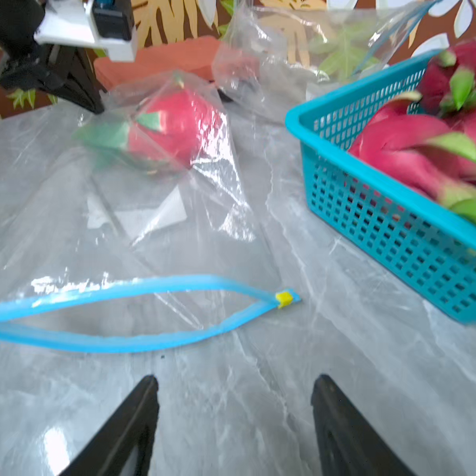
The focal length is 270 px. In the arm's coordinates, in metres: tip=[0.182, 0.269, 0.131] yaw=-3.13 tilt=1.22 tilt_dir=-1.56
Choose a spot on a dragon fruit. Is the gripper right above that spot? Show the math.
Dragon fruit: pixel (459, 83)
Where the gripper would land: (236, 447)
Offset right in the image ≈ 0.225 m
Offset up in the image ≈ 0.262 m
Image right, in the arm's axes = (cos(yaw), sin(yaw)) = (cos(-3.13), sin(-3.13)) = (-1.000, -0.012)
Image up, in the arm's axes = (-sin(yaw), cos(yaw)) = (0.012, -1.000)
Move = offset right * image right + offset up * image up = 0.225 * (-1.000, -0.012) + 0.262 * (0.012, -1.000) = (-0.222, -0.265) m
Target = tip + move = (0.182, 0.269) + (-0.222, -0.265) = (-0.040, 0.004) m
Length of the move = sqrt((-0.222)^2 + (-0.265)^2) = 0.346 m
Lined up (within 0.02 m)? 0.346 >= 0.02, so no
